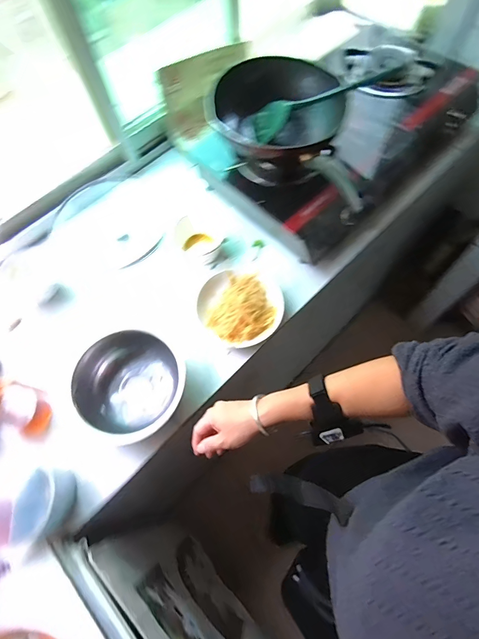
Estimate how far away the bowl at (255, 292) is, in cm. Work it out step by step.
Edges: (196, 308), (284, 308)
Physical size ≈ 19.0 cm
Apparent size = 284 − 196 = 88 px
Focal length ≈ 340 px
Distance = focal length × physical size ÷ apparent size = 340 × 19.0 ÷ 88 = 73.4 cm
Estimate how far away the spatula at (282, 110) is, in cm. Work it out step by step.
Edges: (258, 143), (413, 60)
Physical size ≈ 35.7 cm
Apparent size = √((413 − 258)² + (143 − 60)²) = 176 px
Distance = focal length × physical size ÷ apparent size = 340 × 35.7 ÷ 176 = 69.0 cm
